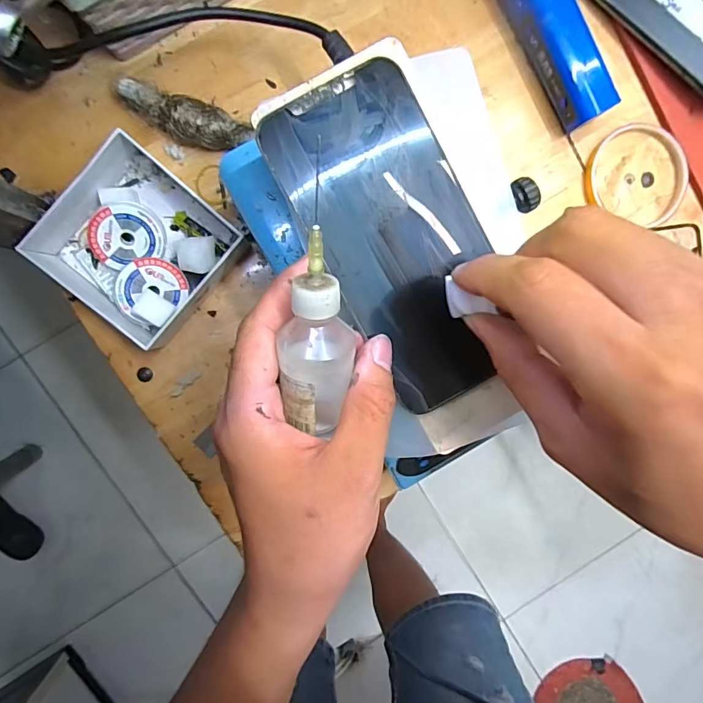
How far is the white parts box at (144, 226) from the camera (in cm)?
31.2
